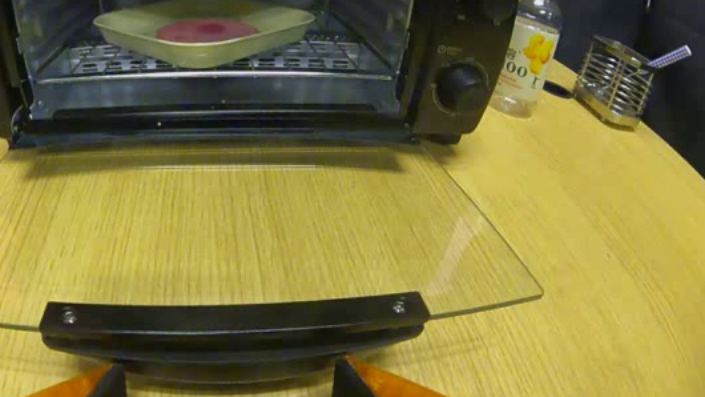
1. I'm trying to tell which is farther from the camera, the point at (186, 33) or the point at (410, 267).
A) the point at (186, 33)
B) the point at (410, 267)
A) the point at (186, 33)
2. How far back from the lens is the point at (382, 208)?
A) 16.4 in
B) 10.0 in
B) 10.0 in
3. distance from camera to the point at (490, 235)?
A) 43.2 in
B) 4.8 in
C) 20.8 in
D) 10.0 in
D) 10.0 in
4. camera distance: the point at (128, 299) less than the point at (222, 180)?
A) No
B) Yes
B) Yes
5. What distance separates the point at (193, 113) from the camera?
A) 9.6 in
B) 30.5 in
C) 17.1 in
A) 9.6 in
6. Between the point at (490, 235) and the point at (410, 267), what's the distance?
A) 2.6 in
B) 1.6 in
C) 0.7 in
D) 1.0 in
A) 2.6 in
7. What is the distance between the point at (222, 180) and the point at (193, 113), measured point to point?
A) 2.0 in
B) 3.3 in
A) 2.0 in
8. What's the 3D distance the point at (128, 299) to the point at (186, 33)?
A) 32.7 in
B) 8.2 in
C) 16.4 in
D) 65.2 in
B) 8.2 in
